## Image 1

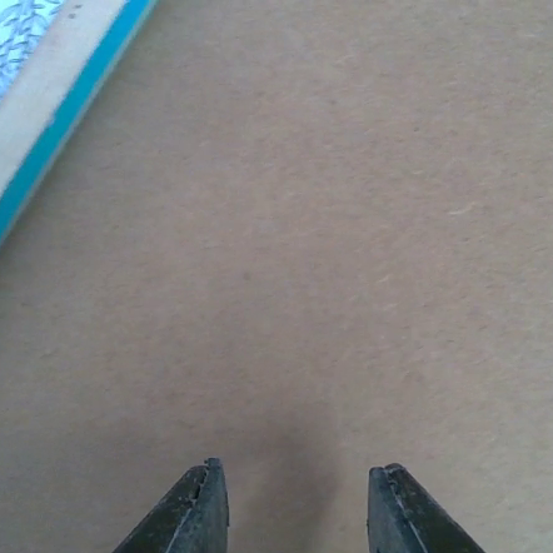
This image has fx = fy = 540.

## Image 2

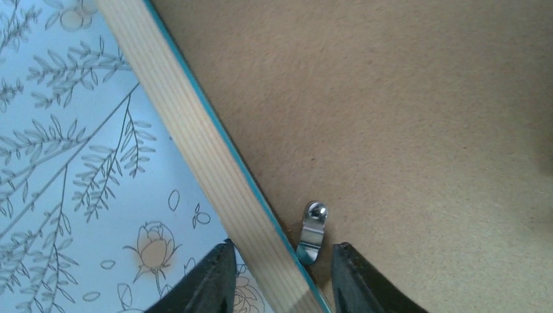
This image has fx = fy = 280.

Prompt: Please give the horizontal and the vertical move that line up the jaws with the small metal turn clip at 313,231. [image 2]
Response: 1.1 cm to the right, 0.1 cm up

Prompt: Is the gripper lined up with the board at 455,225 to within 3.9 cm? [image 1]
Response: nope

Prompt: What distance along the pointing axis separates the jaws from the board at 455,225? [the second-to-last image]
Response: around 5.7 cm

